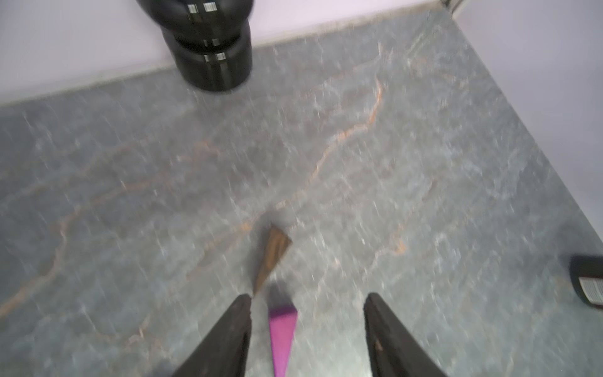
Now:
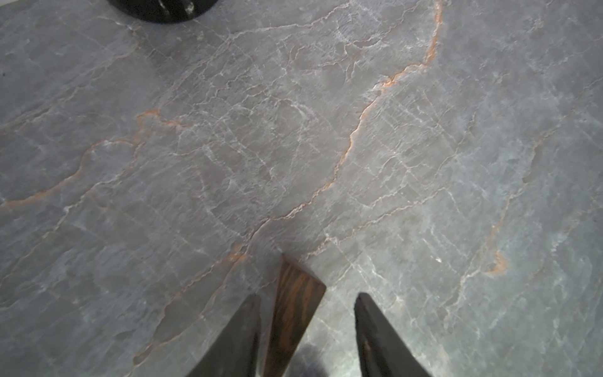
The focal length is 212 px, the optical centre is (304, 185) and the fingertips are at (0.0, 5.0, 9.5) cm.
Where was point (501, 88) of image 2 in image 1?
[414, 142]
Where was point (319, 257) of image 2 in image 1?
[292, 230]
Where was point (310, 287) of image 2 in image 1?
[284, 239]
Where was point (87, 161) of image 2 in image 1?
[167, 167]
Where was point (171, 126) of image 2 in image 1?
[214, 151]
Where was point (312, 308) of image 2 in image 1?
[283, 249]
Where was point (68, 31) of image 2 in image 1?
[161, 94]
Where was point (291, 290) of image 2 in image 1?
[274, 238]
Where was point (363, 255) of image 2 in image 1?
[317, 233]
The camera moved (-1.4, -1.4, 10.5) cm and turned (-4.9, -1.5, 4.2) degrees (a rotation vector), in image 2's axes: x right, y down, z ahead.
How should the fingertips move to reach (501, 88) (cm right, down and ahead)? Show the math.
In image 1: (414, 142)
Lens distortion: small
With the camera's turn undone = (414, 142) rotated by (4.9, 1.5, -4.2) degrees = (420, 113)
Disparity in x = 420 − 501 = -81 px
Pixels from centre = 420 − 304 = 116 px
Depth = (focal length × move right − pixels from centre × move ahead) ÷ disparity = (212 × (-1.4) − 116 × 10.5) ÷ (-81) = (-296.8 − 1218) ÷ (-81) = -1514.8 ÷ (-81) = 18.7 cm
Right of the camera ≈ 17.4 cm
Down from the camera ≈ -8.1 cm
From the fingertips = (right, down, depth) − fingertips = (17.4, -8.1, 18.7) − (0.0, 5.0, 9.5) = (17.4, -13.1, 9.2) cm
Between the fingers? no
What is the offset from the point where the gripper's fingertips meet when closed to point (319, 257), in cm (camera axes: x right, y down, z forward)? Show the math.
In image 1: (292, 230)
Lens distortion: small
With the camera's turn undone = (292, 230) rotated by (4.9, 1.5, -4.2) degrees = (300, 212)
Disparity in y = 212 − 257 = -45 px
Pixels from centre = 212 − 185 = 27 px
Depth = (focal length × move down − pixels from centre × move ahead) ÷ disparity = (212 × (-1.4) − 27 × 10.5) ÷ (-45) = (-296.8 − 283.5) ÷ (-45) = -580.3 ÷ (-45) = 12.9 cm
Right of the camera ≈ 0.9 cm
Down from the camera ≈ 4.1 cm
From the fingertips = (right, down, depth) − fingertips = (0.9, 4.1, 12.9) − (0.0, 5.0, 9.5) = (0.9, -0.9, 3.4) cm
Between the fingers? no
